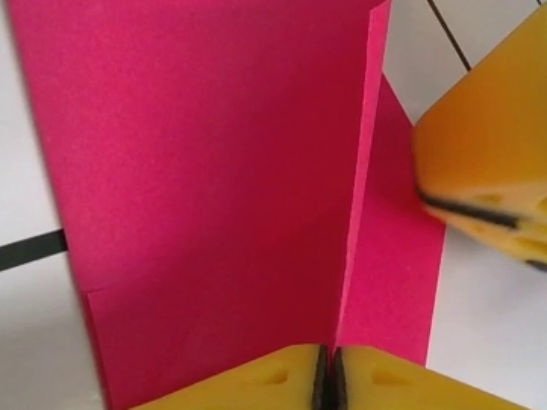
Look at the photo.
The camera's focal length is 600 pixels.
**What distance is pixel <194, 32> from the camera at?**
13.8 centimeters.

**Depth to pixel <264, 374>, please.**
8.3 centimeters.

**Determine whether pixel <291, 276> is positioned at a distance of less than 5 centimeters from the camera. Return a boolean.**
False

